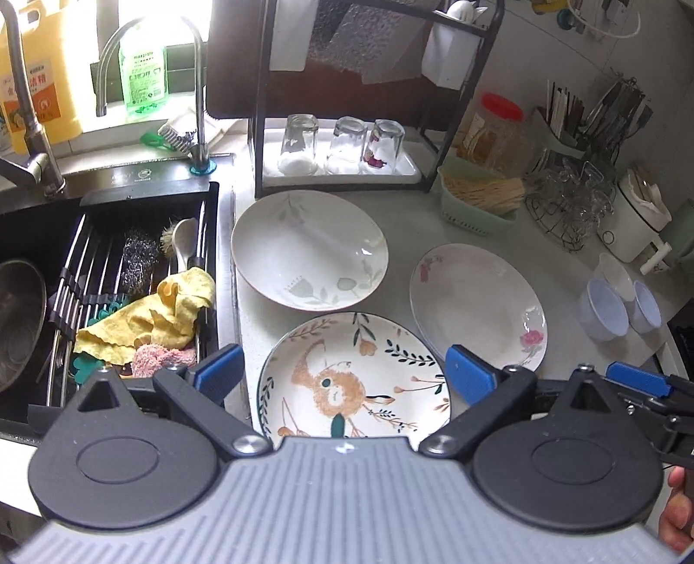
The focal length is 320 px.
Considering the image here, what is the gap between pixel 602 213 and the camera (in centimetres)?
48.2

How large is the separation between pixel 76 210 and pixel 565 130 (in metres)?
1.025

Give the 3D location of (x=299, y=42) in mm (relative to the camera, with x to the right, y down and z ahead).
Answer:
(-53, -259, 298)

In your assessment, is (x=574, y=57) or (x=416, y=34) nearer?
(x=416, y=34)

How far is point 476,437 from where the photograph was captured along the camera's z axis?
6.2 centimetres

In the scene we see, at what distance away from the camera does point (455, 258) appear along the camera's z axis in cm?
43.7

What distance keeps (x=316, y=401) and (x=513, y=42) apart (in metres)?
0.717

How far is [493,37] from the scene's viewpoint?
0.327 m

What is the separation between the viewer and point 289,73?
1.297 feet

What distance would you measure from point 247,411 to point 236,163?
0.396 m

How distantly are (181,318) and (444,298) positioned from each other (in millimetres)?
328

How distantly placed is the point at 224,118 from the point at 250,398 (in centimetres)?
39.4

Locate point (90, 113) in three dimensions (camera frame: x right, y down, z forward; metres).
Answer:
(-0.511, -0.319, 0.439)

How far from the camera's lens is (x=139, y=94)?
438mm

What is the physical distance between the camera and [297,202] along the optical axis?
0.438m

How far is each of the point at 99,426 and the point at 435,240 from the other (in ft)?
1.587

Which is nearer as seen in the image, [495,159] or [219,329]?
[219,329]

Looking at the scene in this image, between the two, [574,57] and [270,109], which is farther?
[574,57]

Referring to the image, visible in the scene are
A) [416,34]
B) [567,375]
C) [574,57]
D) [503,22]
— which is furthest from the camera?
[574,57]

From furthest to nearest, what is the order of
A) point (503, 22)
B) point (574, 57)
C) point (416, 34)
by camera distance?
point (574, 57) > point (503, 22) > point (416, 34)

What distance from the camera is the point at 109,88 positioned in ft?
1.507

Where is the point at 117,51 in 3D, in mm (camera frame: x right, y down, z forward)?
(-451, -434, 404)

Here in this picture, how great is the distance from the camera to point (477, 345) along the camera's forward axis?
1.258ft
